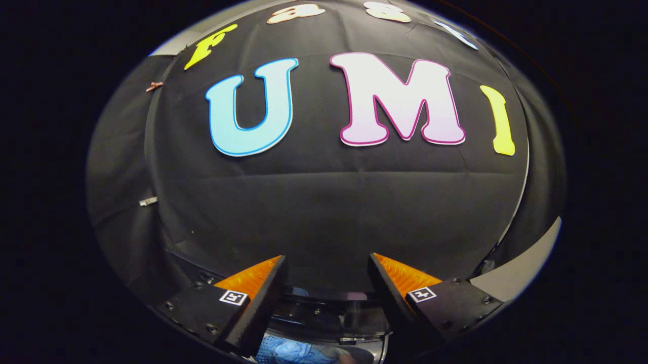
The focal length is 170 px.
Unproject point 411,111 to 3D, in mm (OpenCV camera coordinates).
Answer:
(207, -220, 335)

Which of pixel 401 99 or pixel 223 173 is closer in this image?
pixel 401 99

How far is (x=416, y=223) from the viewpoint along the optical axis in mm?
404

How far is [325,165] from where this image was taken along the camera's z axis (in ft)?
1.29

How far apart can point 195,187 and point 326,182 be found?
470 millimetres

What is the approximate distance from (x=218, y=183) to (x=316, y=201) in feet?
1.03

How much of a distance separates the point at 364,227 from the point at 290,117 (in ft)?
1.23

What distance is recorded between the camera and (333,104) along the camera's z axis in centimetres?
35.1

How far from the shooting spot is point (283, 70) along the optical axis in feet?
1.08

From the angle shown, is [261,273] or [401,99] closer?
[261,273]

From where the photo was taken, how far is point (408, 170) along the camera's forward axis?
0.37 m

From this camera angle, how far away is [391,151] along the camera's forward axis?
14.49 inches

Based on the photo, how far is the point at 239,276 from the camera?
0.09m

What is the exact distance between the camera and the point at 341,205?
41.2cm

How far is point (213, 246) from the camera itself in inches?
20.06

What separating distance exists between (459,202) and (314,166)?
436 millimetres

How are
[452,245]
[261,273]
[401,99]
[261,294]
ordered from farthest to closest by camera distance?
[452,245], [401,99], [261,273], [261,294]

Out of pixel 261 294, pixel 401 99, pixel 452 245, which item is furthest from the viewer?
pixel 452 245

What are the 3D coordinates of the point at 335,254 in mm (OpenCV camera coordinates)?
(19, 222, 451)

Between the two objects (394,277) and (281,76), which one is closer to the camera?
(394,277)

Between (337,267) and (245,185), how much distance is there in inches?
15.56

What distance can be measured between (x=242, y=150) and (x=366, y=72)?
407 millimetres

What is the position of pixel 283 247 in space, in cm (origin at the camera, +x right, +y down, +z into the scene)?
(-13.9, 20.6, 46.4)
